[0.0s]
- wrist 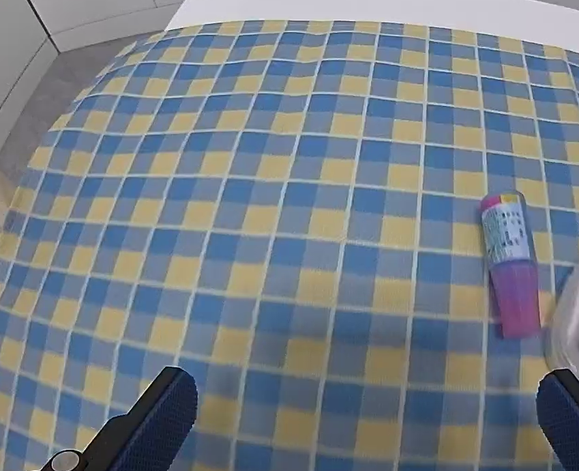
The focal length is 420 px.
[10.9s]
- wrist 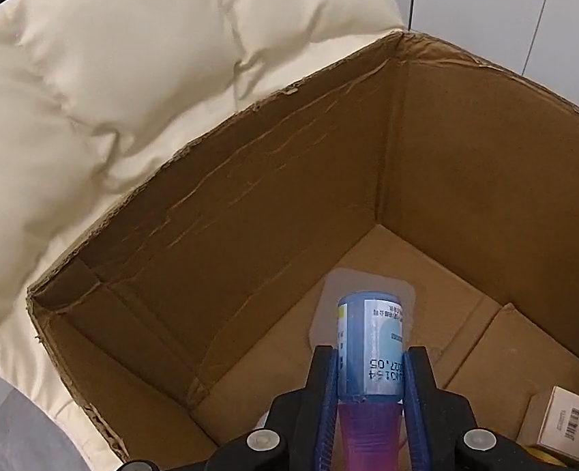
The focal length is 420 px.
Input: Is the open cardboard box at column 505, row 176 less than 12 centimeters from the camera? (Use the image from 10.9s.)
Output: no
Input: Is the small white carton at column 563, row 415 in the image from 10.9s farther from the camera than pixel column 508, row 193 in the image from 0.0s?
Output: yes
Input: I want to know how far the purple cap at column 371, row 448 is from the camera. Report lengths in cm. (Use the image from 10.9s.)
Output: around 10.6 centimeters
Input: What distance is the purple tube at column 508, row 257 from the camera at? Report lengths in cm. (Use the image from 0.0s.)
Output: around 13.9 centimeters
